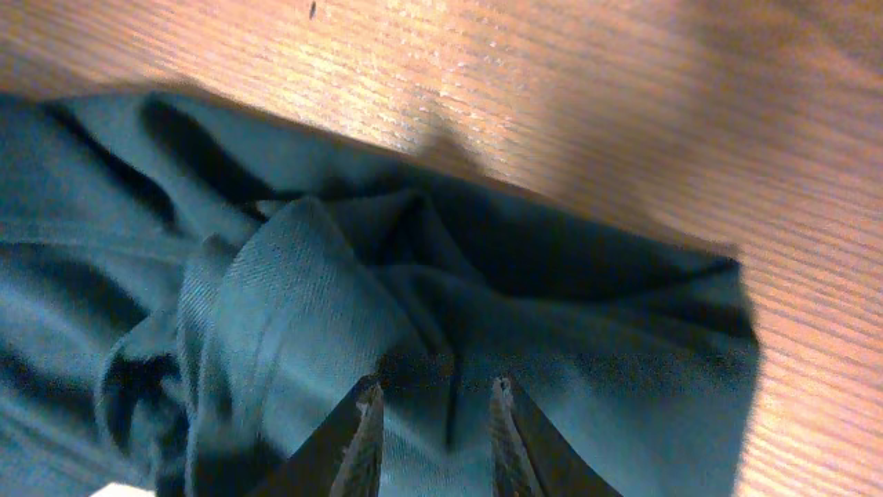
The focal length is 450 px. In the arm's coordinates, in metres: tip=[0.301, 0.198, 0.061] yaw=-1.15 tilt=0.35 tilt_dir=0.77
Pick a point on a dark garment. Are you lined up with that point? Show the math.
Dark garment: pixel (243, 264)
Spot straight below the gripper: (449, 365)
Gap right in the picture ≈ -0.056 m
Gap up in the picture ≈ 0.026 m
Picture right, in the arm's axes = (cos(yaw), sin(yaw)) = (cos(-1.15), sin(-1.15)) = (0.408, -0.913)
Picture up, in the arm's axes = (-sin(yaw), cos(yaw)) = (0.913, 0.408)
Move = gap right * picture right + gap up * picture up = -0.056 * (0.408, -0.913) + 0.026 * (0.913, 0.408) = (0.001, 0.062) m
New position = tip + move = (0.301, 0.198) + (0.001, 0.062) = (0.302, 0.260) m
Distance to move = sqrt(0.001^2 + 0.062^2) = 0.062 m
Lined up (within 0.02 m)? 0.062 >= 0.02, so no
